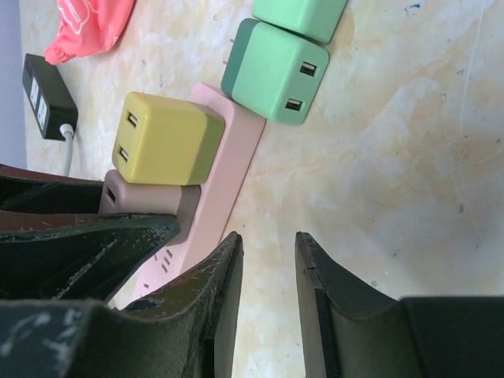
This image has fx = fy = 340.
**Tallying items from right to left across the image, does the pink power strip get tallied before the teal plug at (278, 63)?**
No

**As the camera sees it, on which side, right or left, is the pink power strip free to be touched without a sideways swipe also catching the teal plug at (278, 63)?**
Left

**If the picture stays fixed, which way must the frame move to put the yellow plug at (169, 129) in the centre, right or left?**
Left

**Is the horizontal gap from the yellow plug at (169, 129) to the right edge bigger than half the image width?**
Yes

